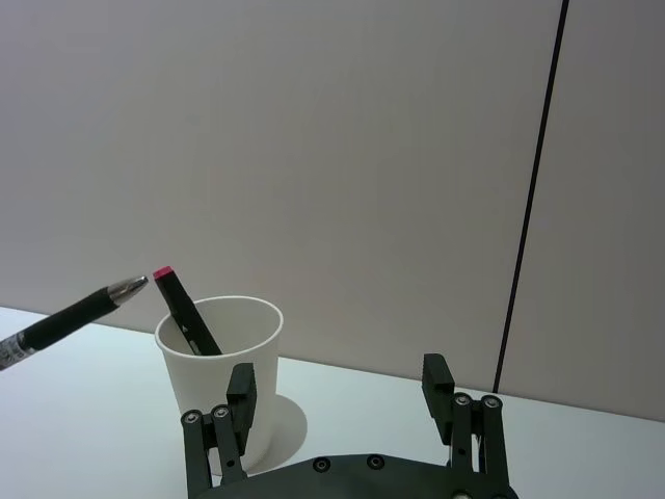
Operator: What's the z-distance of the surface at (81, 103) from the camera, in millimetres?
Robot: 415
Operator: Estimate the distance that separates the surface at (420, 240) and the surface at (617, 290). Report lengths in millimetres.
Robot: 161
Operator: distance camera the surface at (553, 475)
Report lengths in millimetres.
Robot: 300
Operator: Next: depth of the surface at (617, 290) minus depth of the surface at (398, 480). Report lengths in millimetres.
Robot: 219
Operator: how far apart the surface at (306, 211) and the surface at (398, 480)
Report lengths in millimetres.
Robot: 298
Operator: What's the distance to the surface at (510, 16) from the camera position, in millimetres?
Robot: 288
Operator: Estimate depth: the surface at (420, 240). Report lengths in millimetres.
Robot: 362
